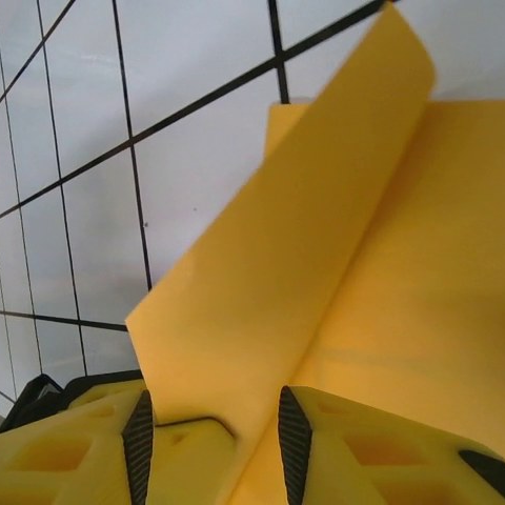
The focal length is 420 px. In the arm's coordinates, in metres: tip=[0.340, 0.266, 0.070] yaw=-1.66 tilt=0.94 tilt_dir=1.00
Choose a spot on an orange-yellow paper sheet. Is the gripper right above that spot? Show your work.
Orange-yellow paper sheet: at (295, 267)
Spot straight below the gripper: (356, 355)
Error right in the picture: about -0.006 m
Error up in the picture: about 0.029 m
Picture right, in the arm's axes = (cos(yaw), sin(yaw)) = (cos(-1.66), sin(-1.66)) = (-0.089, -0.996)
Picture up, in the arm's axes = (-sin(yaw), cos(yaw)) = (0.996, -0.089)
Move = error right * picture right + error up * picture up = -0.006 * (-0.089, -0.996) + 0.029 * (0.996, -0.089) = (0.029, 0.003) m
New position = tip + move = (0.340, 0.266) + (0.029, 0.003) = (0.369, 0.269) m
Distance to move = sqrt(0.029^2 + 0.003^2) = 0.029 m
Lined up (within 0.02 m)? 0.029 >= 0.02, so no
